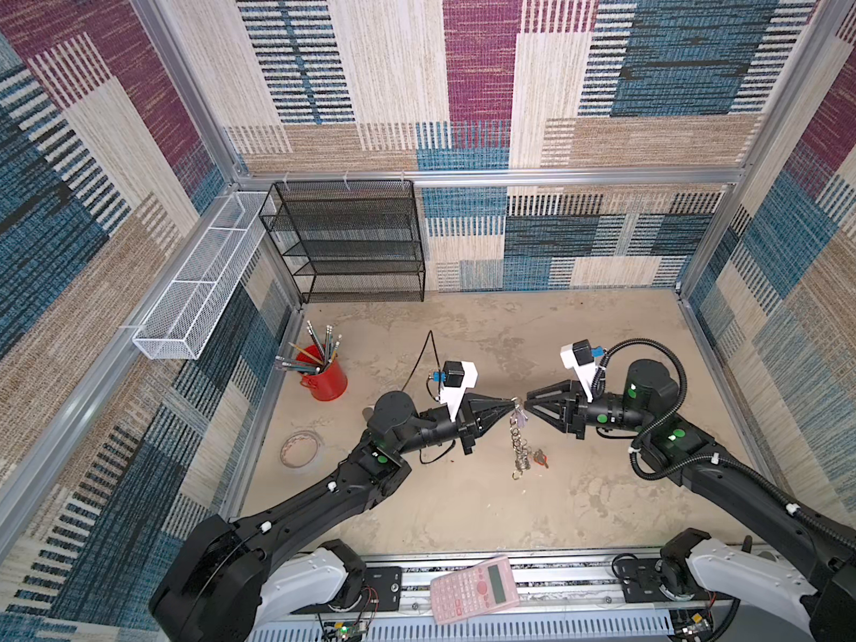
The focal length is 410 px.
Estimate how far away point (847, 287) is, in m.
0.720
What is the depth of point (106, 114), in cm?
62.7
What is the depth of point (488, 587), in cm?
74.0
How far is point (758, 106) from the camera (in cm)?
85.8
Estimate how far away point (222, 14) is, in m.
0.719
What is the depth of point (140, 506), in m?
0.685
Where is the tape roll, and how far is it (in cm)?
(298, 449), 93.1 cm
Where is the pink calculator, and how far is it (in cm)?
(480, 590), 73.7 cm
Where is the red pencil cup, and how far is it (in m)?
(325, 375), 0.941 m
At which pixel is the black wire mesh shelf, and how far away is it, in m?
(341, 242), 1.118 m
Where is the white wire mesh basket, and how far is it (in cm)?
(175, 328), 71.1 cm
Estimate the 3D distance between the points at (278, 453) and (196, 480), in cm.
15.3
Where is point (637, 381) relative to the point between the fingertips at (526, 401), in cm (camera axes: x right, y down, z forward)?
14.4, -4.8, -11.6
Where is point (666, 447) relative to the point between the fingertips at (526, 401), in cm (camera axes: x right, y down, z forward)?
18.3, 4.5, -12.2
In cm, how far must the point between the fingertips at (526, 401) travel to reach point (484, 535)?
31.8
